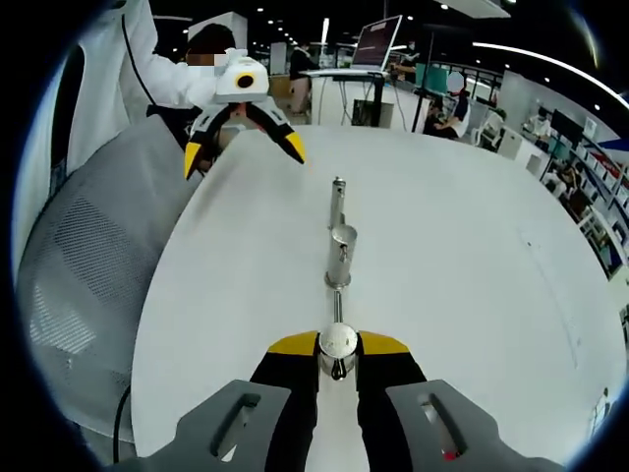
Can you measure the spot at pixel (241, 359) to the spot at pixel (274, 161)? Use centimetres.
33.5cm
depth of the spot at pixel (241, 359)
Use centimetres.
14.1cm
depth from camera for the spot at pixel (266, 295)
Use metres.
0.184m
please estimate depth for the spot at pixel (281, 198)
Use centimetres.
28.7cm
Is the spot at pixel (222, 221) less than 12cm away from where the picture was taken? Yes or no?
No
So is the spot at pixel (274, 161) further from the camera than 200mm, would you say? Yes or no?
Yes
